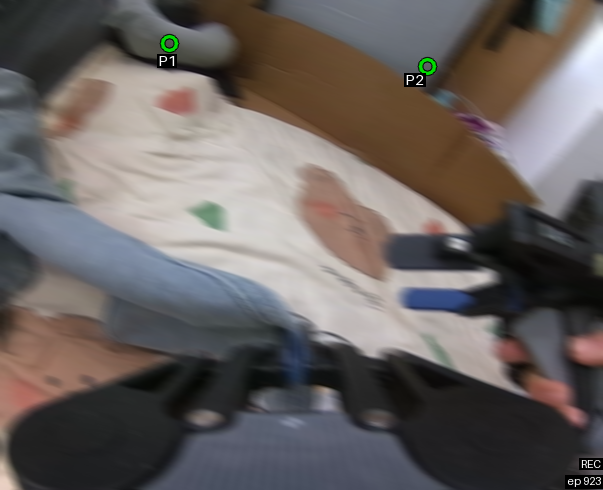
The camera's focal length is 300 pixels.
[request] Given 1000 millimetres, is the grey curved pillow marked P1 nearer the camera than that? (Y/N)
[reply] Y
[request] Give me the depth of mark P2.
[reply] 529 millimetres
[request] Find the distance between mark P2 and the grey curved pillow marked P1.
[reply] 549 millimetres
